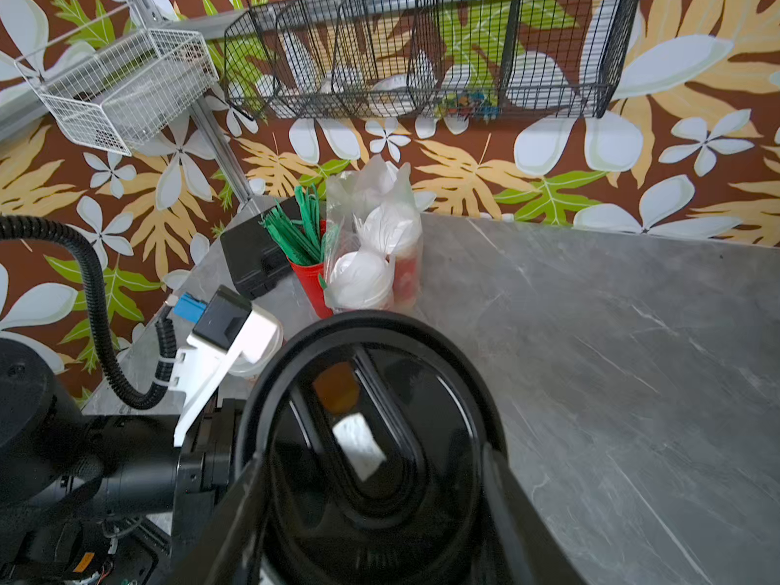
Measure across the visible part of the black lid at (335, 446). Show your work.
Physical size ≈ 7.8 cm
Edges: (237, 446), (505, 448)
Size in the image = √((505 − 237)² + (448 − 446)²) = 268 px
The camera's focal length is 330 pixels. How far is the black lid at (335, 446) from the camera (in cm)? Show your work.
Distance from the camera = focal length × physical size ÷ size in the image = 330 × 7.8 ÷ 268 = 9.6 cm
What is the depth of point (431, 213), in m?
0.756
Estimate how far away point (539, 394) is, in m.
0.486
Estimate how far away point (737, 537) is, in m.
0.357
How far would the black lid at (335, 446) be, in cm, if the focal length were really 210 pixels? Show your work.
Distance from the camera = focal length × physical size ÷ size in the image = 210 × 7.8 ÷ 268 = 6.1 cm
